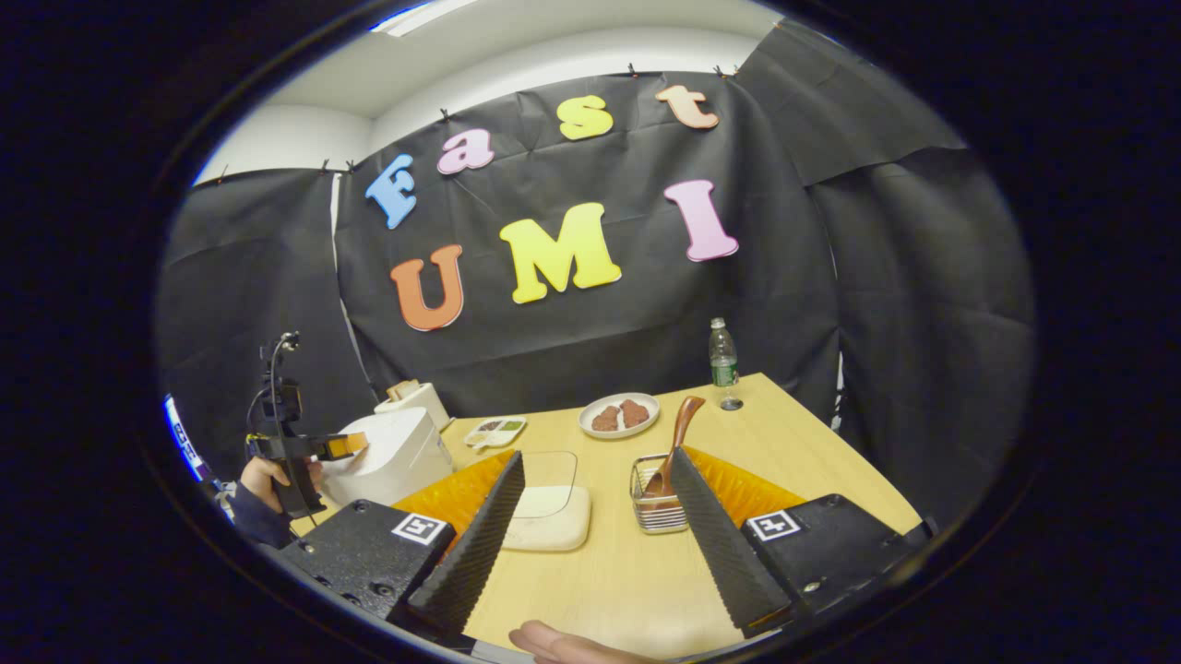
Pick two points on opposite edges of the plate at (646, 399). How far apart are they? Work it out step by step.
Physical span ≈ 19.3 cm
Opposite edges: (579, 426), (659, 406)
Span in the image = √((659 - 579)² + (426 - 406)²) = 82 px
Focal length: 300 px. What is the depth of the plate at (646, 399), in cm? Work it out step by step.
Distance = focal length · physical span / span in the image = 300 · 19.3 / 82 = 70.6 cm
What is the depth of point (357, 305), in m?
0.872
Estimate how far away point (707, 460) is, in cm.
12.2
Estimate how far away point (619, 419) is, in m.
0.655
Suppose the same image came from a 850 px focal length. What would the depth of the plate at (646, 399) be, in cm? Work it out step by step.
Distance = focal length · physical span / span in the image = 850 · 19.3 / 82 = 200.1 cm
